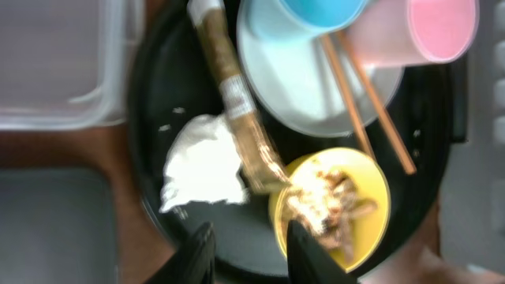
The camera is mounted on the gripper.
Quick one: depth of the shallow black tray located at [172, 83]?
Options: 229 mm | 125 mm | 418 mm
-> 229 mm
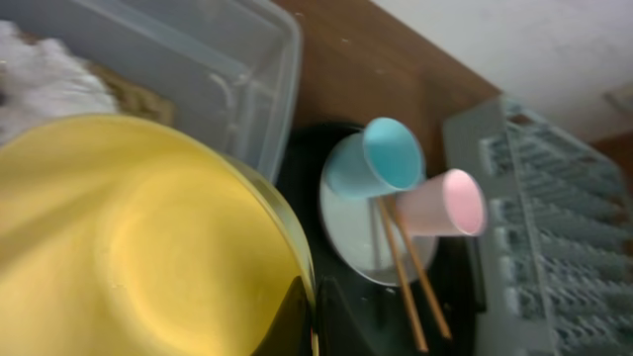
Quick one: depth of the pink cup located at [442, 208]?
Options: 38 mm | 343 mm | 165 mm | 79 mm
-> 343 mm
